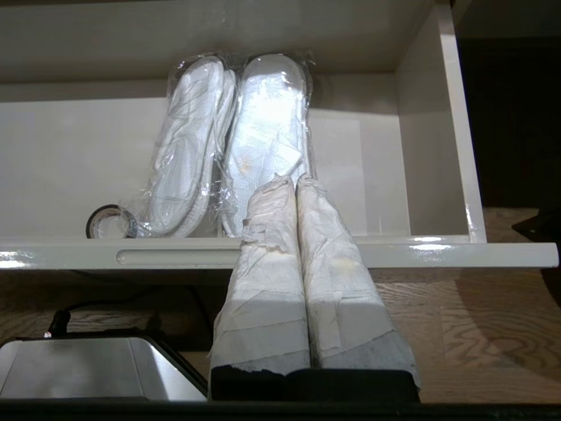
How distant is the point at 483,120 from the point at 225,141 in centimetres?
81.0

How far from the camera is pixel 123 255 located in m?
0.318

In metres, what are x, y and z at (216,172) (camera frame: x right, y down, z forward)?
(-0.070, -0.041, 0.413)

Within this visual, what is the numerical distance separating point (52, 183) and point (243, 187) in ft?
0.951

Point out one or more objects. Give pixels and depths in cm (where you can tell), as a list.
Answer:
- wrapped white slippers [236,140]: 48.0 cm
- small black ring [110,222]

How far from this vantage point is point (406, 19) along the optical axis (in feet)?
1.477

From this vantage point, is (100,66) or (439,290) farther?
(439,290)

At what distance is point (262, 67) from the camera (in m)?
0.515

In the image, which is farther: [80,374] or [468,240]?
[80,374]

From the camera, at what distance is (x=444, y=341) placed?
86.8 cm

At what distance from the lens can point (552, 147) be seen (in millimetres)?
990

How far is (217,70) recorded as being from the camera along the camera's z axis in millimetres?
483

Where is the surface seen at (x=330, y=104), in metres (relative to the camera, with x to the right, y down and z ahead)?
(0.073, -0.154, 0.552)

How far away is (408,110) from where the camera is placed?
0.509 meters

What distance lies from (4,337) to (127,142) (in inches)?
26.09

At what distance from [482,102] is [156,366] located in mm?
1006

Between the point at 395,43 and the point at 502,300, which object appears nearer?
the point at 395,43

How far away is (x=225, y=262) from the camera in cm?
29.7
